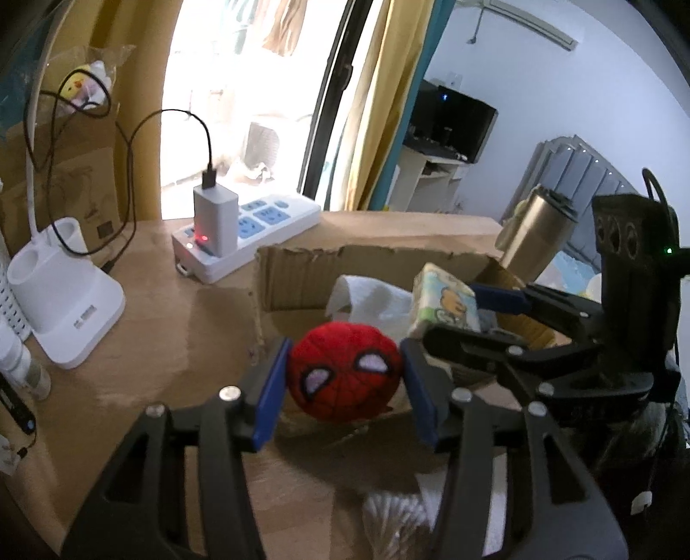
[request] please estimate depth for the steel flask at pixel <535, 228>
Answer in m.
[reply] 0.300
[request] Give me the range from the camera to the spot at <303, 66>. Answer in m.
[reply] 1.087
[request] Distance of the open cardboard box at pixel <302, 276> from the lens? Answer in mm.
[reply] 205
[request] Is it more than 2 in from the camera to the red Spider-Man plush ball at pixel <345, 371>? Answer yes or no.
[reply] yes
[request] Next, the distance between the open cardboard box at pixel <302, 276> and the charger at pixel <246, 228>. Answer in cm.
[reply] 10.7
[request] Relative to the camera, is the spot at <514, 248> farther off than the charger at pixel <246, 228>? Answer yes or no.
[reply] yes
